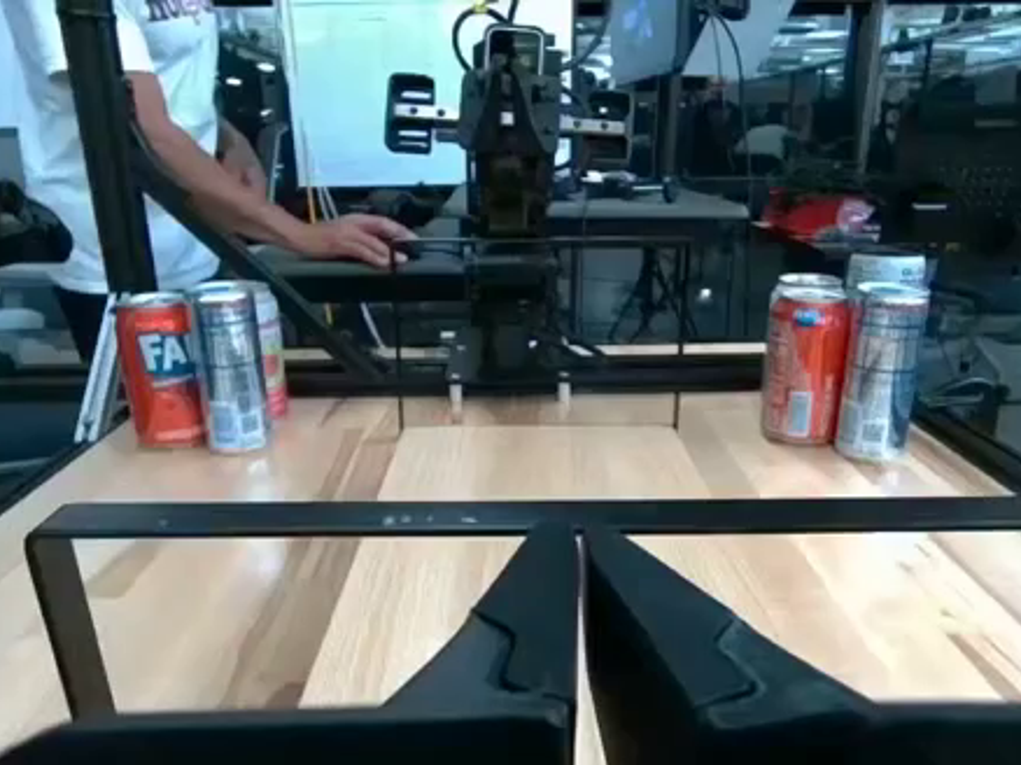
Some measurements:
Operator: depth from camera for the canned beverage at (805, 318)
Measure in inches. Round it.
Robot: 23 inches
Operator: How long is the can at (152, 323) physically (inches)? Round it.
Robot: 5 inches
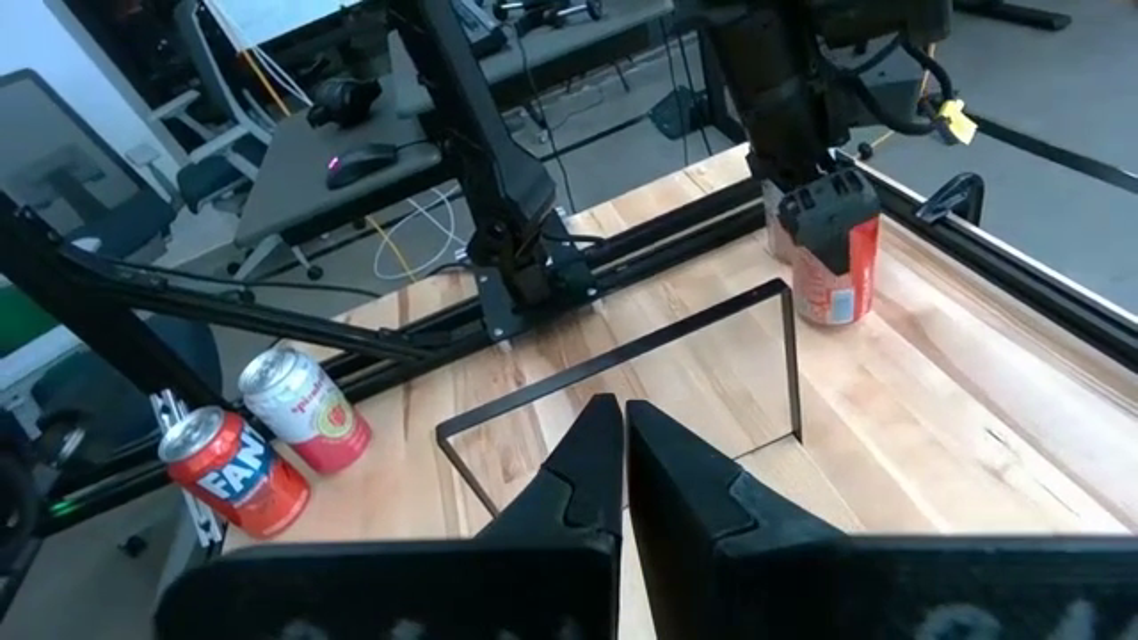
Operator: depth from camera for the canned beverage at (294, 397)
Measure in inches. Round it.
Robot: 19 inches
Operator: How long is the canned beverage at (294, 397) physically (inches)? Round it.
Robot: 5 inches
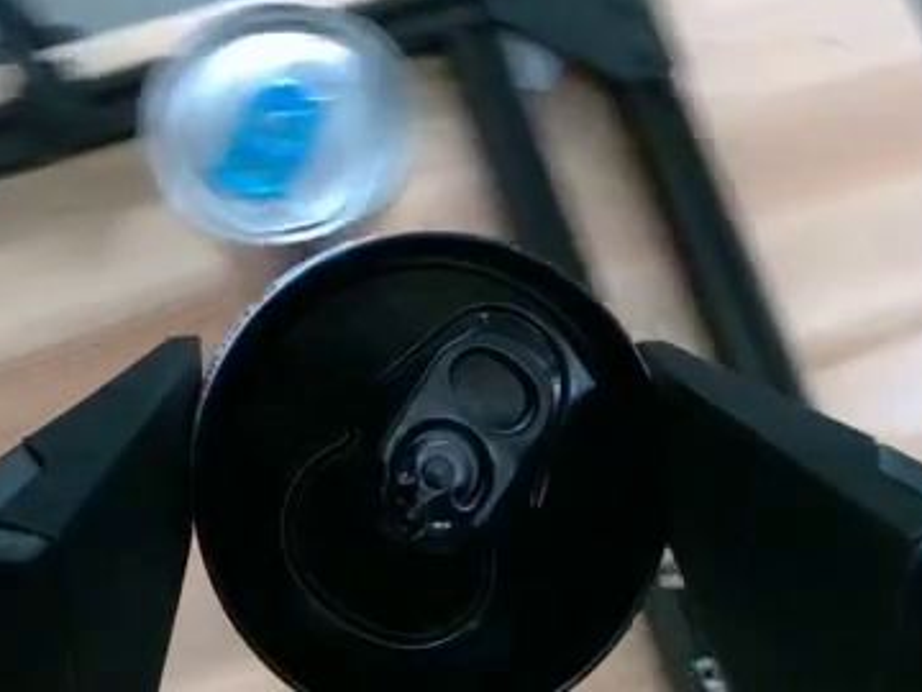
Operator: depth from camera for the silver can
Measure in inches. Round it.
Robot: 7 inches
